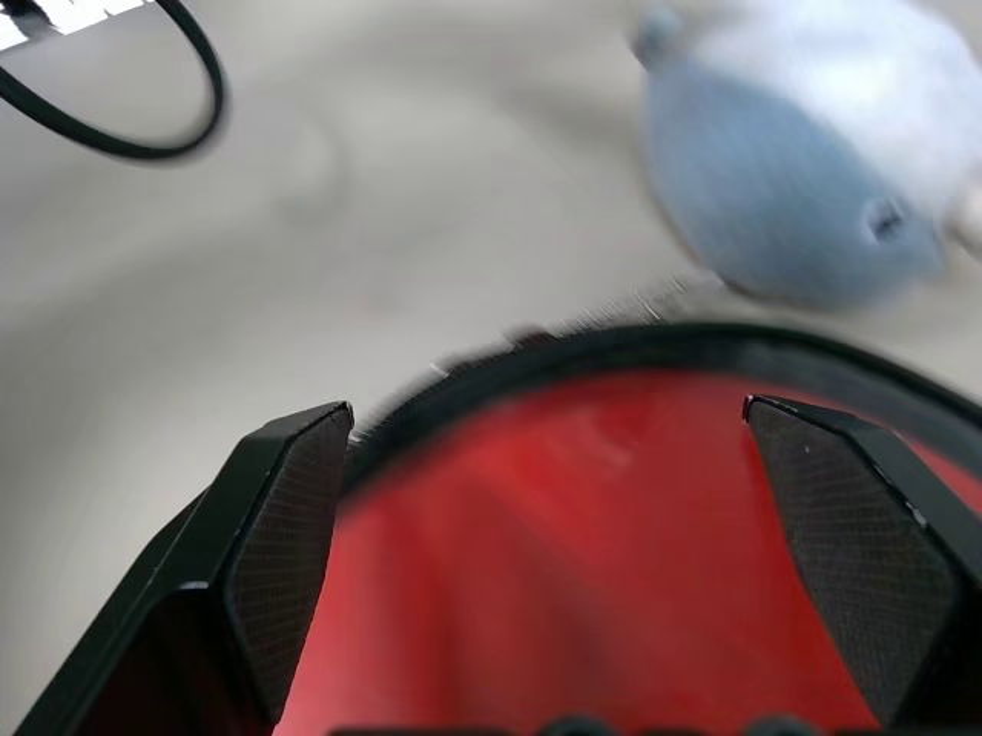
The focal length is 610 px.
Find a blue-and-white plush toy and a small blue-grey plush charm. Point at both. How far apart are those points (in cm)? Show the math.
Blue-and-white plush toy: pixel (813, 126), depth: about 13.7 cm
Small blue-grey plush charm: pixel (764, 190), depth: about 14.7 cm
Offset in the image plane: about 1.4 cm
Depth offset = 14.7 - 13.7 = 1.0 cm
Distance = sqrt(offset in the image plane^2 + depth offset^2) = sqrt(1.4^2 + 1.0^2) = 1.7 cm
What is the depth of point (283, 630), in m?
0.072
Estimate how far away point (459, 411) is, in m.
0.140
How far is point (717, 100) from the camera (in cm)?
14.9
